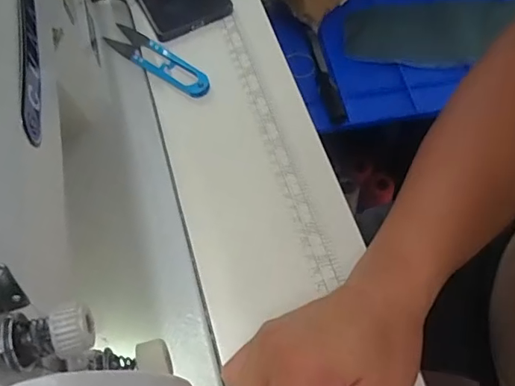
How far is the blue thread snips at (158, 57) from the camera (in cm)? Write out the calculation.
Opposite edges: (105, 37), (200, 98)
Physical size ≈ 10.1 cm
Size in the image = √((200 - 105)² + (98 - 37)²) = 113 px
Focal length ≈ 500 px
Distance = focal length · physical size / size in the image = 500 · 10.1 / 113 = 44.7 cm
